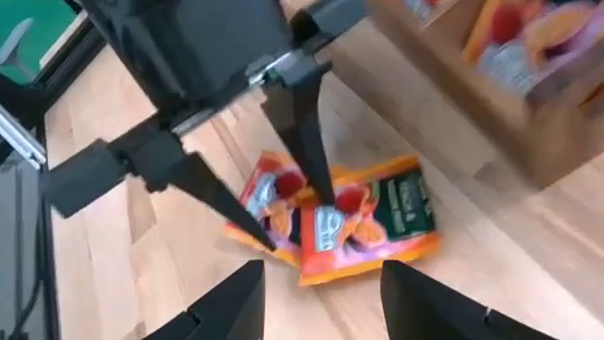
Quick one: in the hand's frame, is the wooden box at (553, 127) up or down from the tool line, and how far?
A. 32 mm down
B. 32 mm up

B. 32 mm up

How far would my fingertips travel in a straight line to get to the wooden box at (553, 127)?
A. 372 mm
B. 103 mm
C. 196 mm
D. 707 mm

B. 103 mm

